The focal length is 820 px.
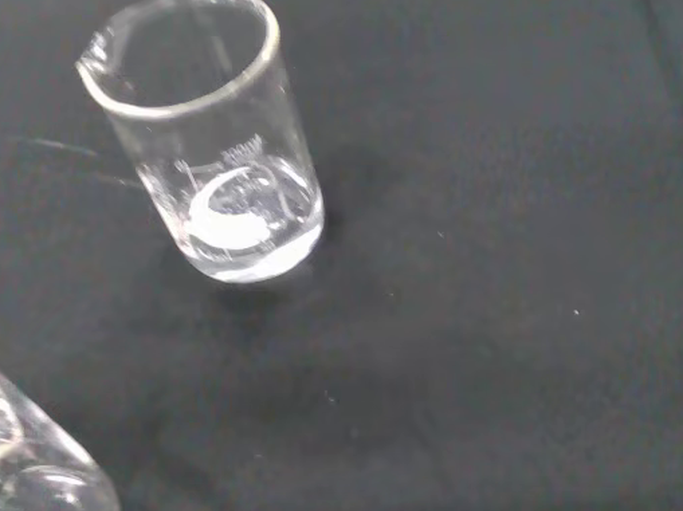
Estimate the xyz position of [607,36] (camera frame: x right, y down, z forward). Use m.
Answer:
(0.128, -0.106, 0.398)

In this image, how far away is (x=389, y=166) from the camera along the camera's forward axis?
14.57 inches

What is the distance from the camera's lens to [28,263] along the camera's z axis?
372 mm

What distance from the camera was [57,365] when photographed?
13.18 inches

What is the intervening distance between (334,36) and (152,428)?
229 millimetres

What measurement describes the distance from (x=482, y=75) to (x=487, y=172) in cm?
6.3

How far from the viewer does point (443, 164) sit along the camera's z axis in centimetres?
36.5

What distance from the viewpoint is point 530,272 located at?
12.68 inches

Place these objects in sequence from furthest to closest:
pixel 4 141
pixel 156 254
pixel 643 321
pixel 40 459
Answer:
1. pixel 4 141
2. pixel 156 254
3. pixel 643 321
4. pixel 40 459

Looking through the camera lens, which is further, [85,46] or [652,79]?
[85,46]

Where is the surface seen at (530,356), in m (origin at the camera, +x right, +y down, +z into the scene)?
(0.070, 0.037, 0.300)

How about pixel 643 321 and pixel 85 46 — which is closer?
pixel 643 321

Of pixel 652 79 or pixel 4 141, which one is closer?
pixel 652 79

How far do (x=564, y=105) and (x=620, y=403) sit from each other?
0.496 feet

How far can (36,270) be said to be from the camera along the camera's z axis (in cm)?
36.8

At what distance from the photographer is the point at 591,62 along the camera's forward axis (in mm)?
388

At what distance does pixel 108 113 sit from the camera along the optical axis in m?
0.295

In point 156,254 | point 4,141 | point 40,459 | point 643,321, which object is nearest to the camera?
point 40,459

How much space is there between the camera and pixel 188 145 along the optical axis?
29.4 cm

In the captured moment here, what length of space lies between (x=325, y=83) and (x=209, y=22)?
0.346 feet

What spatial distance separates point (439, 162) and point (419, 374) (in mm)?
108

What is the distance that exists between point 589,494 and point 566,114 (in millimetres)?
178

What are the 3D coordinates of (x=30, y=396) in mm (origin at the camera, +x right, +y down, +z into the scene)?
(-122, 56, 328)
